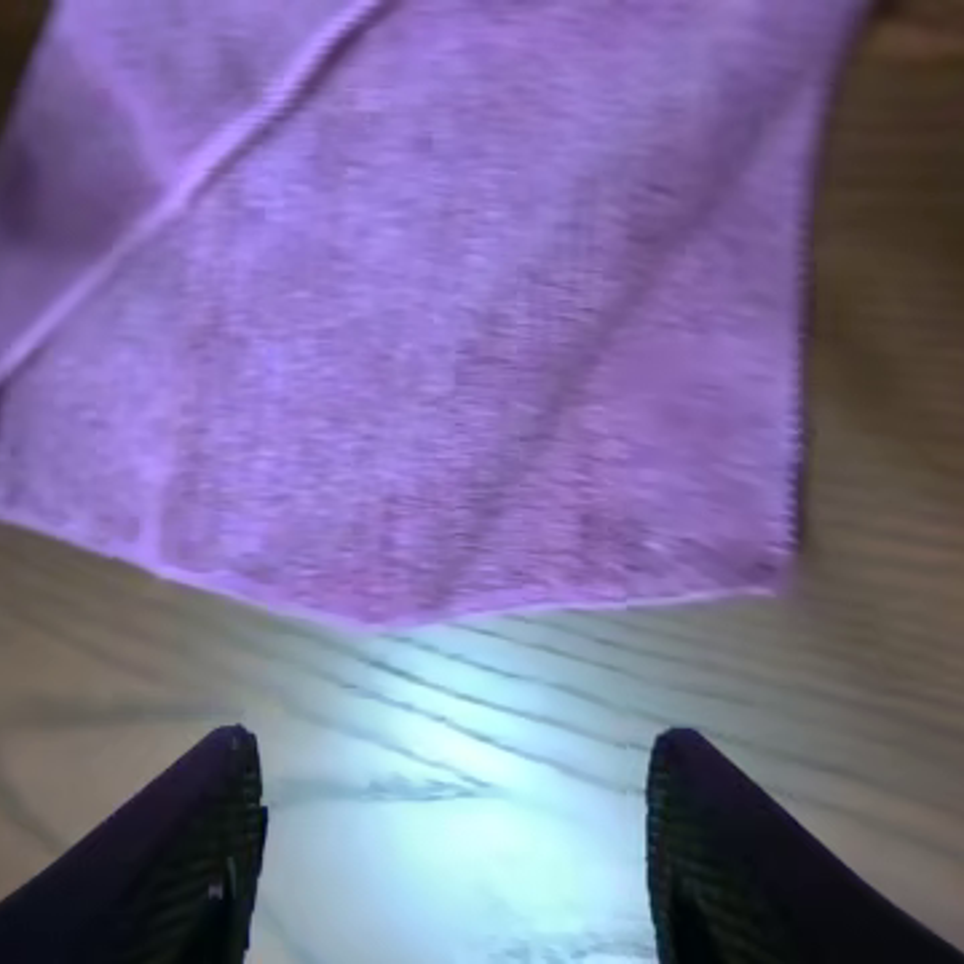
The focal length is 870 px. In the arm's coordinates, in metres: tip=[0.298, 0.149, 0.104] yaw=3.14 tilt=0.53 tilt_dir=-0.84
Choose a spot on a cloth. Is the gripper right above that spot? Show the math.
Cloth: pixel (362, 346)
Spot straight below the gripper: (627, 615)
Error right in the image ≈ -0.068 m
Error up in the image ≈ 0.064 m
Image right, in the arm's axes = (cos(yaw), sin(yaw)) = (cos(3.14), sin(3.14)) = (-1.000, 0.002)
Image up, in the arm's axes = (-sin(yaw), cos(yaw)) = (-0.002, -1.000)
Move = error right × image right + error up × image up = -0.068 × (-1.000, 0.002) + 0.064 × (-0.002, -1.000) = (0.068, -0.064) m
New position = tip + move = (0.298, 0.149) + (0.068, -0.064) = (0.366, 0.085) m
Distance to move = √(0.068² + (-0.064)²) = 0.093 m
Lined up (within 0.02 m)? 0.093 ≥ 0.02, so no
